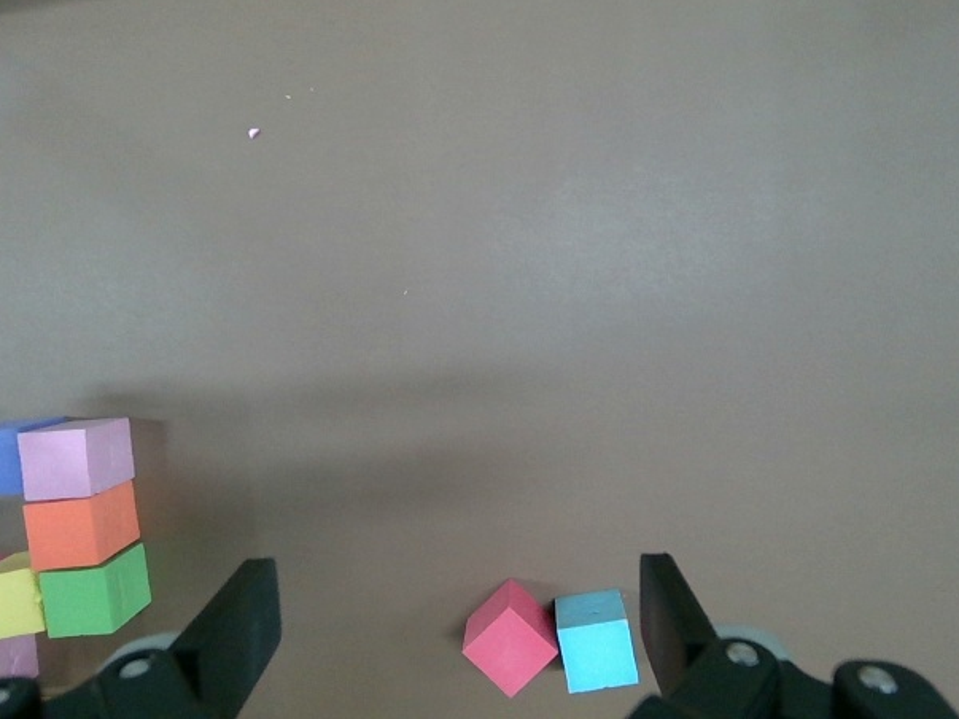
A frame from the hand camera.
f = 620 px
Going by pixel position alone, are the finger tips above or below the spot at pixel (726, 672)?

above

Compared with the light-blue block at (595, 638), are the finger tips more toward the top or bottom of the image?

top

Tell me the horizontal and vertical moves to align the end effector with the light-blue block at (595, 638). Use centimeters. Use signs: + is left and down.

-9.5, 23.8

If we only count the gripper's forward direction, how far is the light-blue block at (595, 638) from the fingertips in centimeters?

33.6

